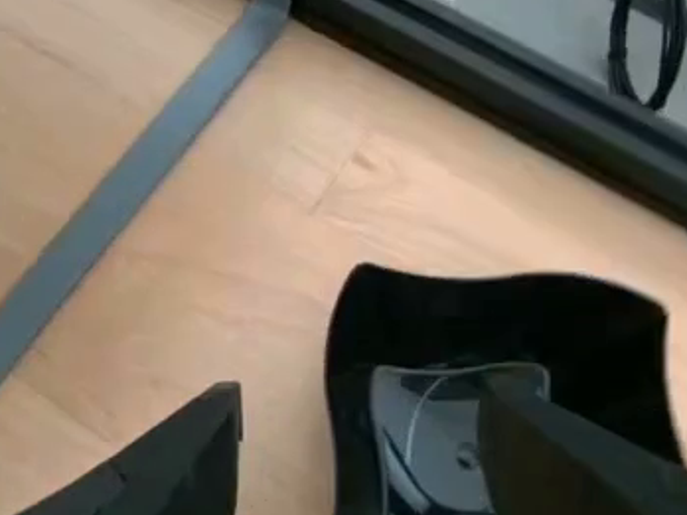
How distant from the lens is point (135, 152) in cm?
21.3

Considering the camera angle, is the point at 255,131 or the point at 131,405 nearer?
the point at 131,405

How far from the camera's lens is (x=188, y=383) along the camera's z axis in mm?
184

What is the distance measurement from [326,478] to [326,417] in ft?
0.057

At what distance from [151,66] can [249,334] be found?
108 mm

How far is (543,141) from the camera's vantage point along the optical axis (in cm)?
23.0

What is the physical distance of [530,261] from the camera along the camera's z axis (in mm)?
211

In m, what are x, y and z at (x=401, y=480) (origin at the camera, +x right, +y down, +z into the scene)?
(0.015, 0.060, 0.171)

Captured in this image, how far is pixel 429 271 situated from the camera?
0.676ft

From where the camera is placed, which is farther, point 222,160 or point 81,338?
point 222,160

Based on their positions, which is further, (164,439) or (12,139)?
(12,139)

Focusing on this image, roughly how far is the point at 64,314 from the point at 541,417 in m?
0.150

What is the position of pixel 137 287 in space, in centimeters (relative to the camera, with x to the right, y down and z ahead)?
(-6.4, 0.9, 19.4)

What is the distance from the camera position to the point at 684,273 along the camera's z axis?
8.43 inches

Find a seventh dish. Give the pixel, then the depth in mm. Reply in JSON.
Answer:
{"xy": [449, 433], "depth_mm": 178}

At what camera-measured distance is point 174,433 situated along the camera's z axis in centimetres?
8.0

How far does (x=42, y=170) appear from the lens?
0.208 m

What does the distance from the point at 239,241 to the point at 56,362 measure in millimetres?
67
